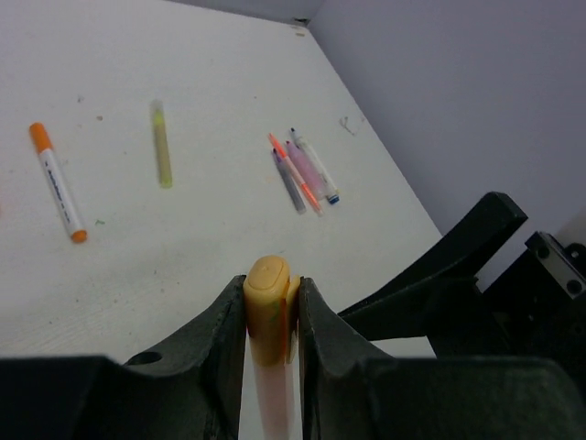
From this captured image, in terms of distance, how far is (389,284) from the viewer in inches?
7.49

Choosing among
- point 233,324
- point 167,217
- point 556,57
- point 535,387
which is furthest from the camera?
point 556,57

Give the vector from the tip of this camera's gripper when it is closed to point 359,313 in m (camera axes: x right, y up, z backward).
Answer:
(0.040, -0.023, -0.040)

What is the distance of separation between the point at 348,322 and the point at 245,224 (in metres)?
0.27

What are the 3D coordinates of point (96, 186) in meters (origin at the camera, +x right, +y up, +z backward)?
(-0.197, 0.035, -0.346)

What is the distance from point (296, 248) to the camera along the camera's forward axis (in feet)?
1.53

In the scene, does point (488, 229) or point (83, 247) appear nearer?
point (488, 229)

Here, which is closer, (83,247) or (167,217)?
(83,247)

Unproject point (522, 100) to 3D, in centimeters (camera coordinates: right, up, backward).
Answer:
(39.3, 21.5, -62.1)

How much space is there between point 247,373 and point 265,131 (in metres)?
0.34

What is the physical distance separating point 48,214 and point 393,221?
0.51 m

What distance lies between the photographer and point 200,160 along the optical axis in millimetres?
438

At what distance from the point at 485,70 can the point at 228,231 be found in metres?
0.56

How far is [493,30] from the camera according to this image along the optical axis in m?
0.62

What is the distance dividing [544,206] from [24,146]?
0.77 m

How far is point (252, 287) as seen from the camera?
122mm

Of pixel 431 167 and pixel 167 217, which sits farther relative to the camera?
pixel 431 167

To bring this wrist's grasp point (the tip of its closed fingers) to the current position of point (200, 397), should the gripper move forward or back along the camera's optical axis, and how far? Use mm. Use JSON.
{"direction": "back", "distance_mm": 89}

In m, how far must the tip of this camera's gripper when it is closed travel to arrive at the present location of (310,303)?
0.04

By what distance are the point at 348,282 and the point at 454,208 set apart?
37.2cm

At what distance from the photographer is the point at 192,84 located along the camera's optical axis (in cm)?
49.1

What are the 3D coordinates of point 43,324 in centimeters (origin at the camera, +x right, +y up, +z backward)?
(-19.7, -7.8, -27.2)

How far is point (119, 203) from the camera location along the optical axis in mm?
352

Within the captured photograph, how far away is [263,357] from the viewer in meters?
0.14

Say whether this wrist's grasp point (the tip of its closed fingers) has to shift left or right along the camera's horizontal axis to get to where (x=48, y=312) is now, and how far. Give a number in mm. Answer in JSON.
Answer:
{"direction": "left", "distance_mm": 189}

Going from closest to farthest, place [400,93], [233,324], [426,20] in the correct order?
[233,324] < [426,20] < [400,93]

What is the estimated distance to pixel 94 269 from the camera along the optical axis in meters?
0.31
